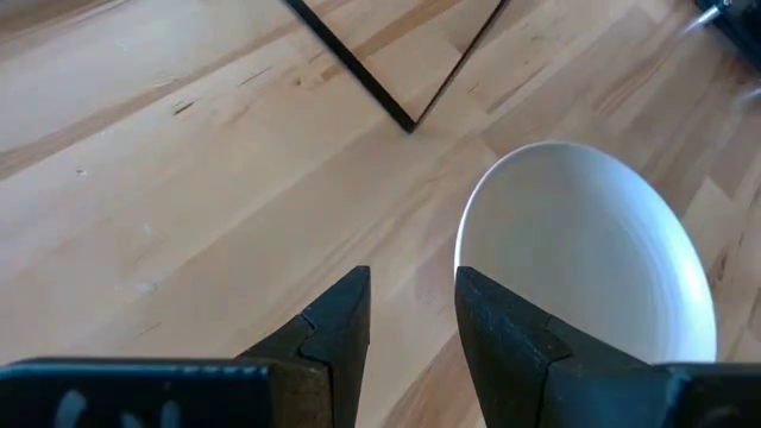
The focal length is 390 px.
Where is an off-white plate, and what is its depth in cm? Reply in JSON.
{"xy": [572, 233], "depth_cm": 29.1}
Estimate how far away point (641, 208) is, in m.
0.290
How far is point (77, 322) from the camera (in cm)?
18.3
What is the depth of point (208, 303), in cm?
20.2
